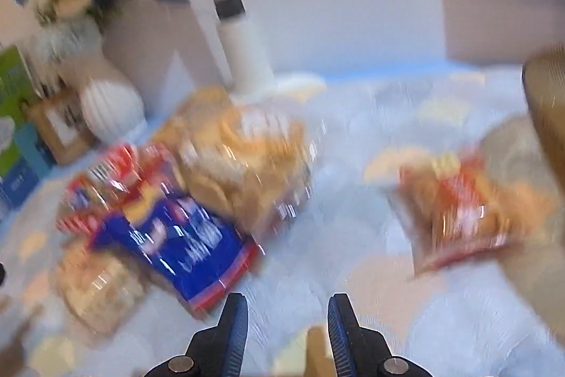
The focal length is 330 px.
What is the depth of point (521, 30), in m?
0.31
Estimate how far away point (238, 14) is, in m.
0.32
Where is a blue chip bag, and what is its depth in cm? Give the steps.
Position in the image: (201, 254)
Opposite edges: (157, 272), (199, 205)
Span in the image = sqrt((199 - 157)^2 + (272 - 205)^2) = 79 px
Actual span ≈ 4.5 cm
Distance = focal length * actual span / span in the image = 330 * 4.5 / 79 = 18.8 cm
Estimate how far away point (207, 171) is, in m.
0.17
